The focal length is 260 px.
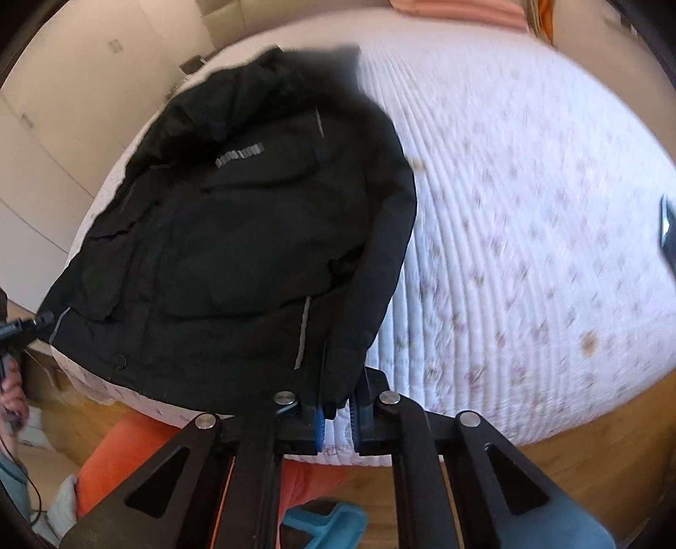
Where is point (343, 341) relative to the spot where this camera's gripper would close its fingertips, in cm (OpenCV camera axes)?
(0.2, -1.2, -2.6)

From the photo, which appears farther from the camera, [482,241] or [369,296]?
[482,241]

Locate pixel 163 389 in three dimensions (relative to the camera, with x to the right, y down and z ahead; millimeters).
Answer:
(-143, 89, 165)

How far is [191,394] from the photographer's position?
6.32 inches

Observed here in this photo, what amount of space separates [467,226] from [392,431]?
5.90 inches

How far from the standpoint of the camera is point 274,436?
0.063m

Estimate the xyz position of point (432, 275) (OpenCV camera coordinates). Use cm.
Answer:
(6.2, -0.3, 16.0)

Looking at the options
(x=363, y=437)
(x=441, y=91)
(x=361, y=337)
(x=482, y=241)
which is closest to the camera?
(x=363, y=437)

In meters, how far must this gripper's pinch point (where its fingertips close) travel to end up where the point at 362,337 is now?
0.030

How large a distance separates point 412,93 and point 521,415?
348mm

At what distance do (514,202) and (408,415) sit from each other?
18.0cm

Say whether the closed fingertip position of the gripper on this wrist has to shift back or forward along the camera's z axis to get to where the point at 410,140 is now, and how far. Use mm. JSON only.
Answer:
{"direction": "forward", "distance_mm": 90}

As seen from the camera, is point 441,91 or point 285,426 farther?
point 441,91

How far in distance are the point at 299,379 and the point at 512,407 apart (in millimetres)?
125

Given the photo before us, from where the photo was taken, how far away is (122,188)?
11.14 inches

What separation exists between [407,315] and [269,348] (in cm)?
9.3

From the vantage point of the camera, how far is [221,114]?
0.854ft

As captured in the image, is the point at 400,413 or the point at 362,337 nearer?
the point at 400,413

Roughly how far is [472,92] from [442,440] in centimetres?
36.3

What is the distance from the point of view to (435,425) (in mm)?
69

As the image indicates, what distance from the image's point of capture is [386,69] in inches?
12.04

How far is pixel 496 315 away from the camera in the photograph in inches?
5.39

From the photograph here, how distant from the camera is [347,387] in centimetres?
9.0

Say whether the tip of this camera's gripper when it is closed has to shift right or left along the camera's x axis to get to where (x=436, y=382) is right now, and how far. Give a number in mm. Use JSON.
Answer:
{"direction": "right", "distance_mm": 56}

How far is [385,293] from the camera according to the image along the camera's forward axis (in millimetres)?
118

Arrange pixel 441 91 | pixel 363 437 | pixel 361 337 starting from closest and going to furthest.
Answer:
pixel 363 437 → pixel 361 337 → pixel 441 91

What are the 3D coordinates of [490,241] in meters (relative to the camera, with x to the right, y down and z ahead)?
(0.106, -0.027, 0.156)
